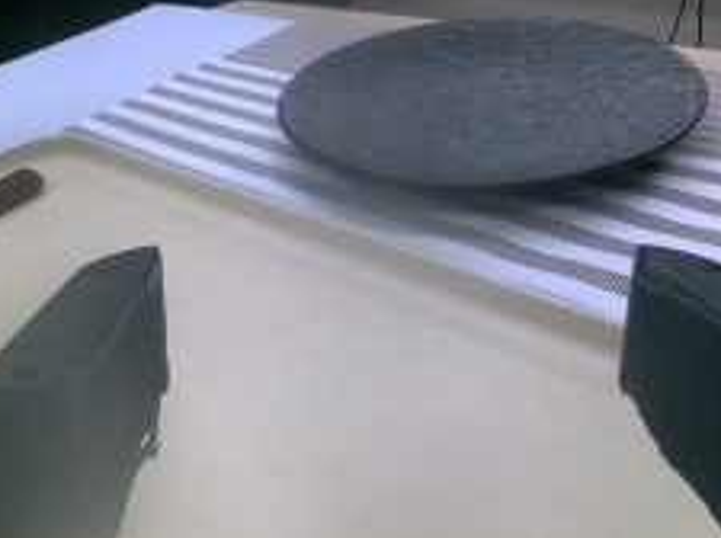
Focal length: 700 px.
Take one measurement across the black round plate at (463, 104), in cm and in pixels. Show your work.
True size ≈ 20.2 cm
Opposite edges: (280, 102), (706, 102)
Apparent size = 706 - 280 = 426 px
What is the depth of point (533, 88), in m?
0.375
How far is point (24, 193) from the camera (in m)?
0.349
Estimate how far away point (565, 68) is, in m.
0.381
